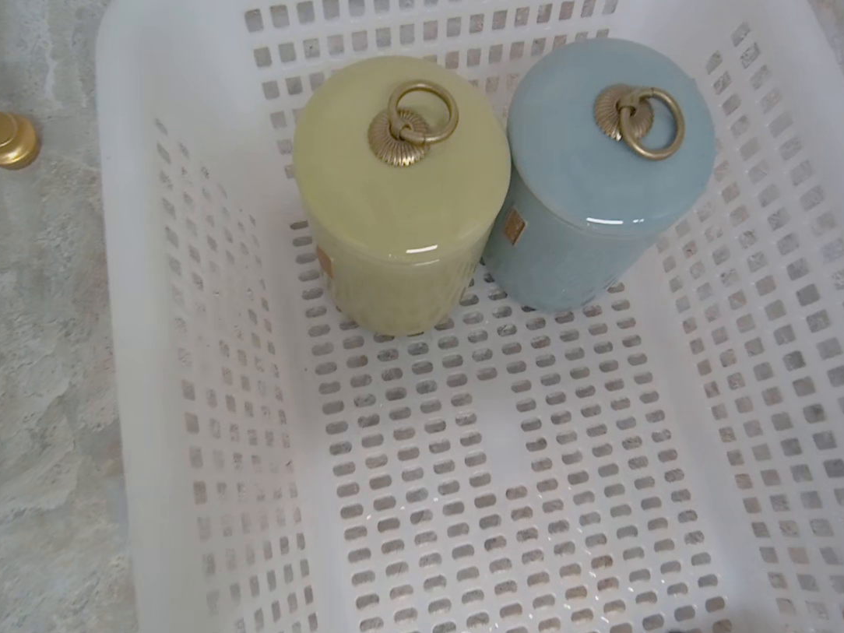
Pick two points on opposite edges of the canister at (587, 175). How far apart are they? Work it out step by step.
Actual size ~ 6.9 cm
Edge pixels: (513, 163), (699, 195)
Size in the image = sqrt((699 - 513)**2 + (195 - 163)**2) = 189 px
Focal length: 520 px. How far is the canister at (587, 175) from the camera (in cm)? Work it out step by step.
Distance from the camera = focal length * actual size / size in the image = 520 * 6.9 / 189 = 19.0 cm
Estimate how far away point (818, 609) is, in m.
0.221
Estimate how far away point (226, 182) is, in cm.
23.0
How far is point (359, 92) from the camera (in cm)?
19.0
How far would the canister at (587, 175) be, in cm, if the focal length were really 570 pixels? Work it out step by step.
Distance from the camera = focal length * actual size / size in the image = 570 * 6.9 / 189 = 20.8 cm
